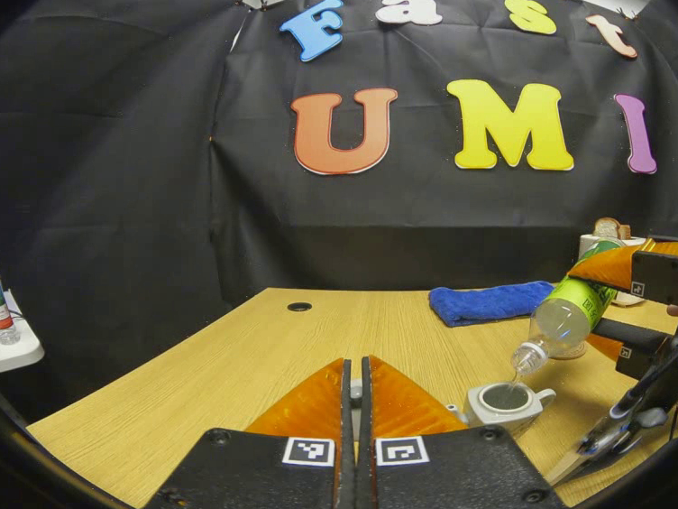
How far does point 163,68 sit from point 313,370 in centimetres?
95.7

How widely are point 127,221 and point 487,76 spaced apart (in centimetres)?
105.0

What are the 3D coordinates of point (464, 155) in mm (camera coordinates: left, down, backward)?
(-315, -280, -636)

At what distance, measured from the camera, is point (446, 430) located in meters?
0.077

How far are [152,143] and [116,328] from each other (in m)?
0.556

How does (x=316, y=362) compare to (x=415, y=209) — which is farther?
(x=415, y=209)

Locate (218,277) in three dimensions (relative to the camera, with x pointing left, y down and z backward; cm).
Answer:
(36.9, 8.3, -82.7)

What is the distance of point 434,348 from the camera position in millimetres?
402

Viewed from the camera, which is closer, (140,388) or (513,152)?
(140,388)

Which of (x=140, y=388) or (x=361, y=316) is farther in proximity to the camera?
(x=361, y=316)

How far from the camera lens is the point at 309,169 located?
0.756 m

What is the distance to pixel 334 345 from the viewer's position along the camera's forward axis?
43.5cm

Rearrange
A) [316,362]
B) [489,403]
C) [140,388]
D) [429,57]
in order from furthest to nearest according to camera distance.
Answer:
[429,57] → [316,362] → [140,388] → [489,403]

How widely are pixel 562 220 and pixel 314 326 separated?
662 millimetres

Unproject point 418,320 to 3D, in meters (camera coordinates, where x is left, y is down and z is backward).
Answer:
(-0.150, 0.144, -0.520)

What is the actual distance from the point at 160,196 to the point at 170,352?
19.62 inches

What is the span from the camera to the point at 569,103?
498mm

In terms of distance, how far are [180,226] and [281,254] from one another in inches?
12.09

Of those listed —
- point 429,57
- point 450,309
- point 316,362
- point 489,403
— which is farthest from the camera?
point 429,57

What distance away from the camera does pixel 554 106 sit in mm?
520

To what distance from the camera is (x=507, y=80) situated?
0.555m

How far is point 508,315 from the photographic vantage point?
468 mm

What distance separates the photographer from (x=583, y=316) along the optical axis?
156mm
